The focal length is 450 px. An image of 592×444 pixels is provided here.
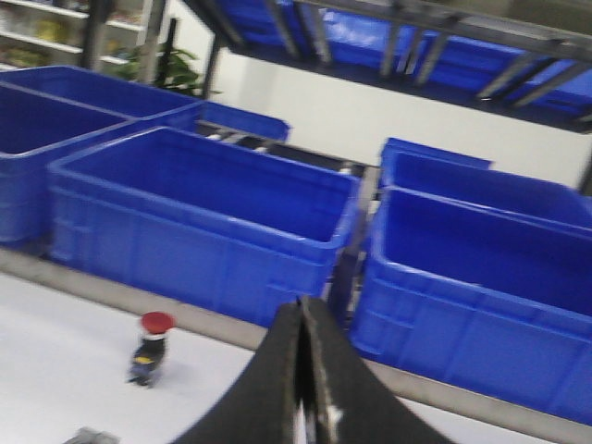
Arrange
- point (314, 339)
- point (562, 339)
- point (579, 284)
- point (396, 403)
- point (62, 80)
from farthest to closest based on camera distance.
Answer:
point (62, 80)
point (579, 284)
point (562, 339)
point (314, 339)
point (396, 403)

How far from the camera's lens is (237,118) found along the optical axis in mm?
2249

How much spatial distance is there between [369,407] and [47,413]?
49.0 cm

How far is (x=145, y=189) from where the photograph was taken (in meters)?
0.897

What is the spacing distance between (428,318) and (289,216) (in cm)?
38.4

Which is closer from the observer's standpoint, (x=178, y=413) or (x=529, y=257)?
(x=178, y=413)

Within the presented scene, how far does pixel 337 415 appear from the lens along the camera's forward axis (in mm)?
67

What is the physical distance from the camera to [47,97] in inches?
37.31

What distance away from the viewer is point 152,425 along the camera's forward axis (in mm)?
467

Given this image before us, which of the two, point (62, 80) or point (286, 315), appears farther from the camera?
point (62, 80)

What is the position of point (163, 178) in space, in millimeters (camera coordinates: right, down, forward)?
(-263, -67, 923)

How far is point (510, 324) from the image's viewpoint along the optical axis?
22.10 inches

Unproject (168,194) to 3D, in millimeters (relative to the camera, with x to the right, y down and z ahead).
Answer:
(-255, -34, 934)

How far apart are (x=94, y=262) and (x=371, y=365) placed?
42.1 cm

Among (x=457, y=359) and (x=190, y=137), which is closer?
(x=457, y=359)

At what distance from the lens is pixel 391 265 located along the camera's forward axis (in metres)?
0.567

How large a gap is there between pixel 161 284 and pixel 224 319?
0.346 feet

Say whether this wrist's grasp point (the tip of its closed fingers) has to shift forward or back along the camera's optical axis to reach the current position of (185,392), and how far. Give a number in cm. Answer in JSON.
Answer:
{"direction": "forward", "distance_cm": 40.9}

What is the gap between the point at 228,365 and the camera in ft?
1.944

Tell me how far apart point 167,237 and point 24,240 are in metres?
0.261

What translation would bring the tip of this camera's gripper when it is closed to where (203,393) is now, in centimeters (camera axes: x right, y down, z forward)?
(-10.6, 17.9, 41.4)

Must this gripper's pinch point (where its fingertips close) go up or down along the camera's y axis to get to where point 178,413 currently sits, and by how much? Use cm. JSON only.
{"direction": "down", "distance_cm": 18.4}

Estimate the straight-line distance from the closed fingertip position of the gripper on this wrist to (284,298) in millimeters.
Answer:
511

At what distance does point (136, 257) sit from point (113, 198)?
0.297ft

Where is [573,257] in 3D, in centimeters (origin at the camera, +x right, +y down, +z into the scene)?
(50.2, 8.3, 82.2)

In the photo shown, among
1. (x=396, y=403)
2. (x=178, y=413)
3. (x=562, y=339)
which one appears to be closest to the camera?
(x=396, y=403)

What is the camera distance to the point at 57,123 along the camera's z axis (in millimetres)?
956
